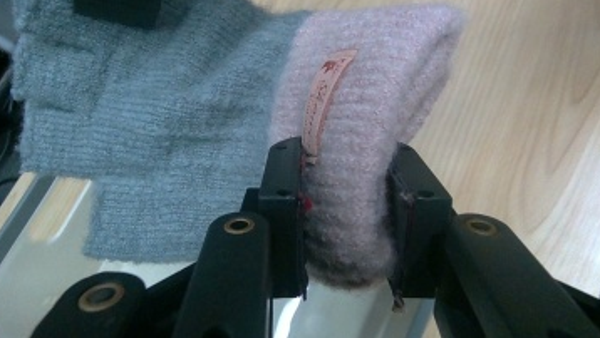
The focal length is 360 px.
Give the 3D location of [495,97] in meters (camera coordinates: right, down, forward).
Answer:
(0.132, -0.048, 0.241)

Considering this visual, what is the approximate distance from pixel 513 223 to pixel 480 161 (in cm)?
4.3

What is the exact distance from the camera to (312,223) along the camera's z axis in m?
0.094

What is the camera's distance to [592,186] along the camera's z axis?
203 millimetres

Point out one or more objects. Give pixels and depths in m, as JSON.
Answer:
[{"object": "small pink label", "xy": [324, 99], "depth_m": 0.099}, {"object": "pink cuff", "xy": [369, 99], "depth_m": 0.093}]

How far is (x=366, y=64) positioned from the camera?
9.8cm

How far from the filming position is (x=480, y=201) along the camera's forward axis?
223 millimetres

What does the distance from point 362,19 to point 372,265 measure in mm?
76

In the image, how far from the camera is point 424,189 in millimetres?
77

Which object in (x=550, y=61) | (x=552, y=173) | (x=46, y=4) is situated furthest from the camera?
(x=550, y=61)

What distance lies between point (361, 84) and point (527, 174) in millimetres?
175

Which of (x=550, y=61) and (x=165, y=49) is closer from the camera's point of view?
(x=165, y=49)

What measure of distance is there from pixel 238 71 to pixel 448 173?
163mm

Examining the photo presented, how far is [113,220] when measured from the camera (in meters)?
0.105

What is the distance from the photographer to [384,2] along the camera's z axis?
0.303 m

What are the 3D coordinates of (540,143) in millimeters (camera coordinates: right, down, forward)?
(149, -16, 221)

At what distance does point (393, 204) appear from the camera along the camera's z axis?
88 mm

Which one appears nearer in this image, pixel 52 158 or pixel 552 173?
pixel 52 158
